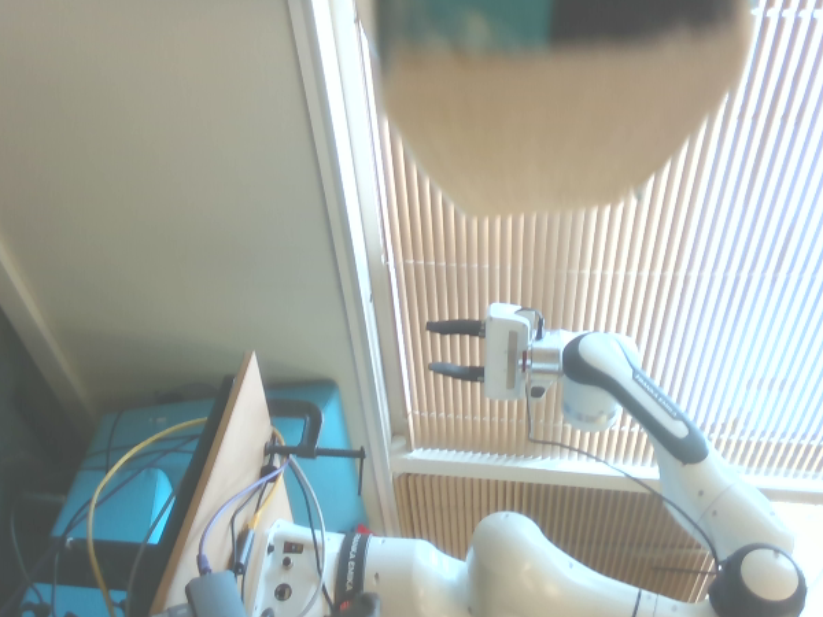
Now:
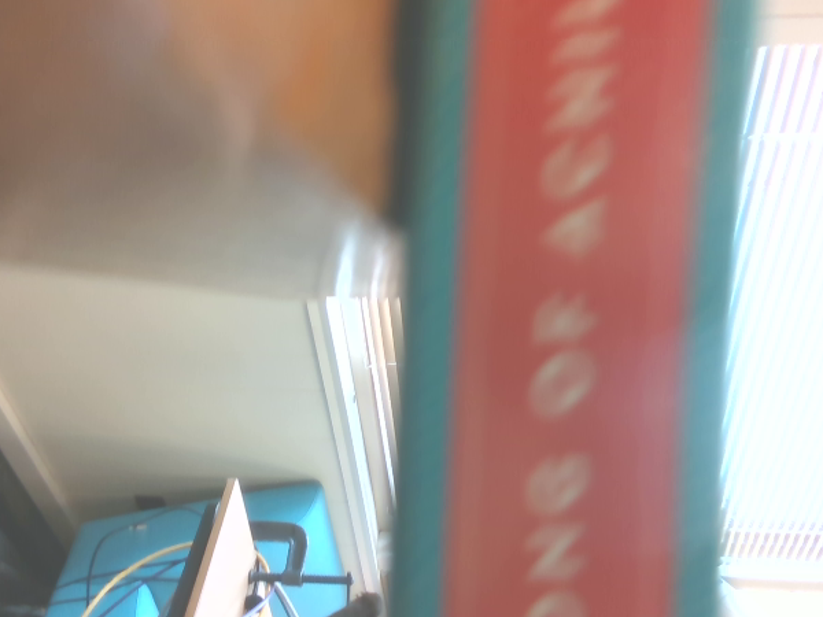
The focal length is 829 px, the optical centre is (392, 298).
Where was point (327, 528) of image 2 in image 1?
[341, 428]
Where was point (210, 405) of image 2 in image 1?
[227, 301]
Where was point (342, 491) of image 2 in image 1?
[357, 392]
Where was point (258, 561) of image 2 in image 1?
[274, 435]
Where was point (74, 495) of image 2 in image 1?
[95, 390]
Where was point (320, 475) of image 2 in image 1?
[336, 375]
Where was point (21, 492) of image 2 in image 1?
[43, 385]
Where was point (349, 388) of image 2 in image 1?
[365, 288]
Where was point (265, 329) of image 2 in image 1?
[282, 225]
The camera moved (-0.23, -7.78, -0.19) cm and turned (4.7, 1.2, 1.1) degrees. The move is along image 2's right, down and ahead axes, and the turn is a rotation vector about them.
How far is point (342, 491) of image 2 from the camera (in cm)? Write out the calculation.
In image 1: (357, 392)
Lens distortion: small
Without the rotation = (357, 392) rotated by (-4.7, -1.2, -1.1) degrees = (342, 463)
Parallax in y = 463 - 491 = -28 px
Pixels from centre = 463 - 298 = 165 px
Depth = (focal length · move down - pixels from centre · move ahead) / parallax = (829 · (-7.78) - 165 · (-0.19)) / (-28) = (-6449.62 - (-31.35)) / (-28) = -6418.27 / (-28) = 229.2 cm
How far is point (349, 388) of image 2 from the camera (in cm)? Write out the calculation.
In image 1: (365, 288)
Lens distortion: small
Without the rotation = (365, 288) rotated by (-4.7, -1.2, -1.1) degrees = (348, 357)
Parallax in y = 357 - 388 = -31 px
Pixels from centre = 357 - 298 = 59 px
Depth = (focal length · move down - pixels from centre · move ahead) / parallax = (829 · (-7.78) - 59 · (-0.19)) / (-31) = (-6449.62 - (-11.21)) / (-31) = -6438.41 / (-31) = 207.7 cm
